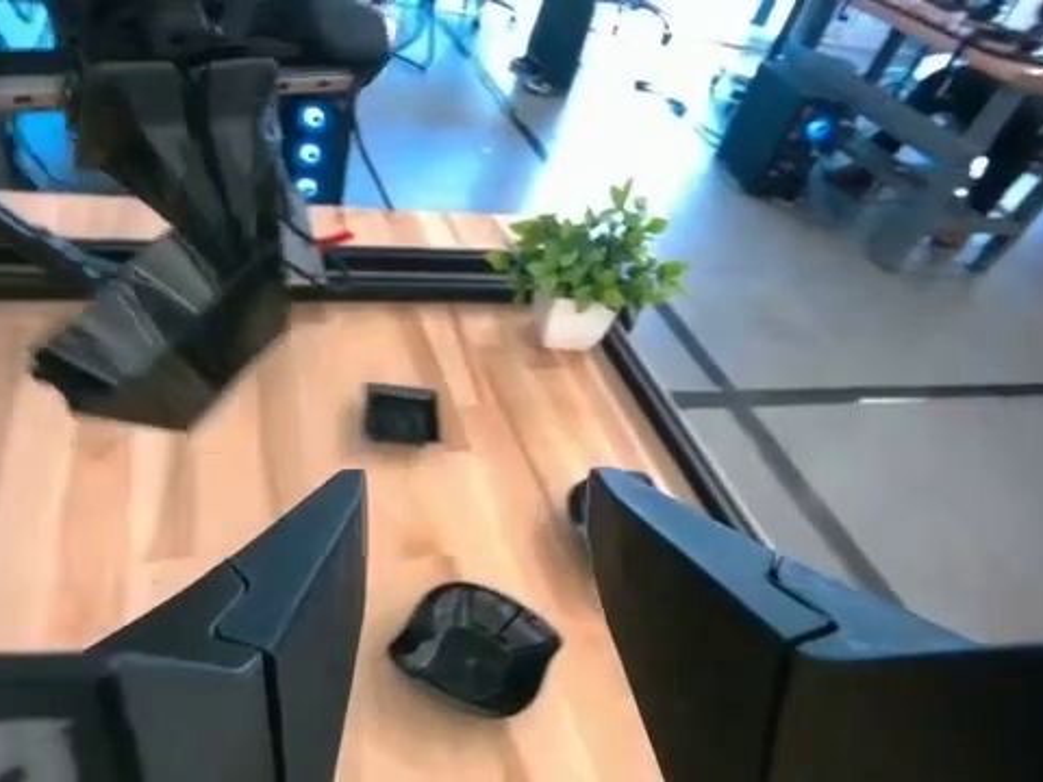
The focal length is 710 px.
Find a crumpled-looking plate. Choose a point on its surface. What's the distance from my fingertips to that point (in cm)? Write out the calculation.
Where the fingertips would meet: pixel (495, 505), depth ~ 10.9 cm
Crumpled-looking plate: pixel (474, 648), depth ~ 44.4 cm
Ahead = object depth - fingertip depth = 44.4 - 10.9 = 33.5 cm
Right of the fingertips ~ 1.9 cm
Down from the fingertips ~ 14.7 cm
Total distance = sqrt(ahead**2 + right**2 + down**2) = sqrt(33.5**2 + 1.9**2 + 14.7**2) = 36.6 cm
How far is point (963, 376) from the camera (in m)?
2.530
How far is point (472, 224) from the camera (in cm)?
85.6
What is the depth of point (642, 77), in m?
4.437
